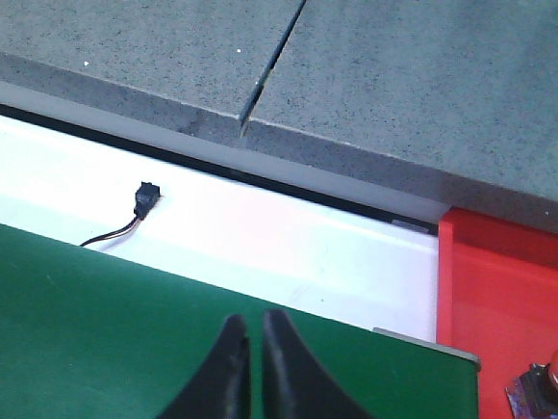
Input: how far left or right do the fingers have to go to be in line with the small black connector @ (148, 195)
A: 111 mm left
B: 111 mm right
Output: A
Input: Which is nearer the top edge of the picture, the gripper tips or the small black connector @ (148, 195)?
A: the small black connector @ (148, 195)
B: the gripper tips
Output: A
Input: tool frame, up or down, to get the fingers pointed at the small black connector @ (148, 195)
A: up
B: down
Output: B
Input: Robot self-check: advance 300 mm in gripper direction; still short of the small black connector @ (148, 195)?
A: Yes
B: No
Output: A
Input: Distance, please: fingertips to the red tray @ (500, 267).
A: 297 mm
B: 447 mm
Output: B
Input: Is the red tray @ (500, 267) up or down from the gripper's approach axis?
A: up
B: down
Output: B
